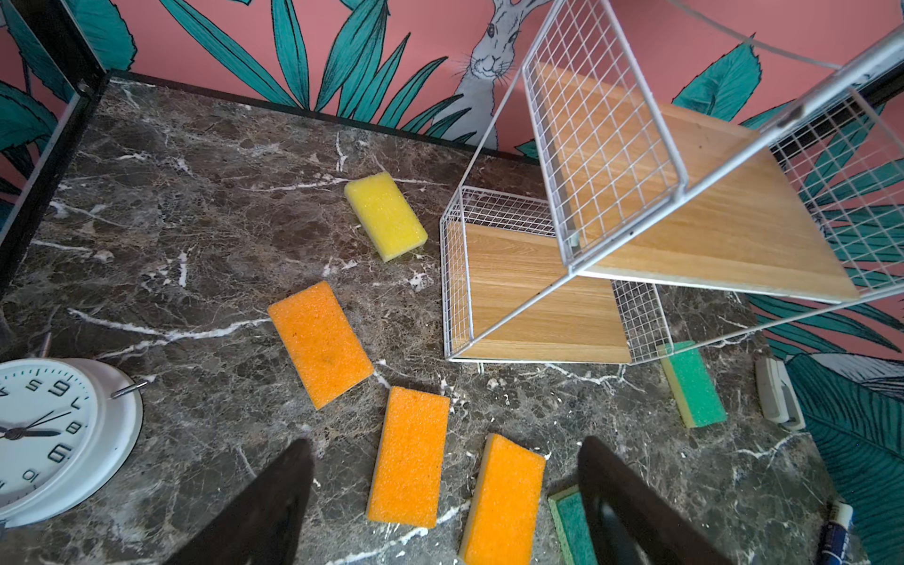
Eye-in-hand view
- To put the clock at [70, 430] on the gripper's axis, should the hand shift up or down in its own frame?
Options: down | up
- down
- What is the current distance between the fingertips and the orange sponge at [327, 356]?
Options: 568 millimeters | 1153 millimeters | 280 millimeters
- 280 millimeters
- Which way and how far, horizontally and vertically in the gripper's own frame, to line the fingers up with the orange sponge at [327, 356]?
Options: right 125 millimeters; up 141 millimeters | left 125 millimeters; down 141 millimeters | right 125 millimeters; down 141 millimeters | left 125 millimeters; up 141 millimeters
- left 125 millimeters; down 141 millimeters
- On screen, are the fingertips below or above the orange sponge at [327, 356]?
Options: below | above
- below
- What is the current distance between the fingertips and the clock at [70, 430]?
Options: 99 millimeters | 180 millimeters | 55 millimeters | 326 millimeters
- 326 millimeters
